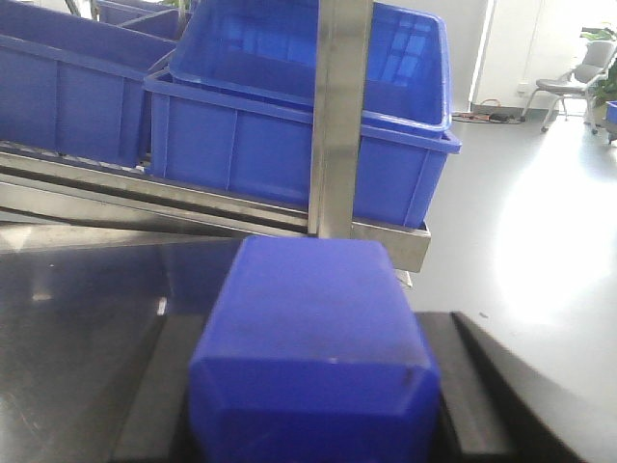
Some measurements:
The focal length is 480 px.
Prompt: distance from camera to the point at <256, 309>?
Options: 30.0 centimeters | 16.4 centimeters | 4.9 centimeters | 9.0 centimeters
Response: 9.0 centimeters

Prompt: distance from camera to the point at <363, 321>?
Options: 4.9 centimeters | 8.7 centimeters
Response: 8.7 centimeters

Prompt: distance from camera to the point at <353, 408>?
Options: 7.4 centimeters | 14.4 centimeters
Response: 7.4 centimeters

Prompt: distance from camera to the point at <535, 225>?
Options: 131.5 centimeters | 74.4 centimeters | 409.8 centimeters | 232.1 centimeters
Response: 232.1 centimeters

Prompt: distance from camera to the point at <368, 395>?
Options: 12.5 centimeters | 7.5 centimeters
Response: 7.5 centimeters

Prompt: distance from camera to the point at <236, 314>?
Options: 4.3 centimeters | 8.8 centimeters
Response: 8.8 centimeters

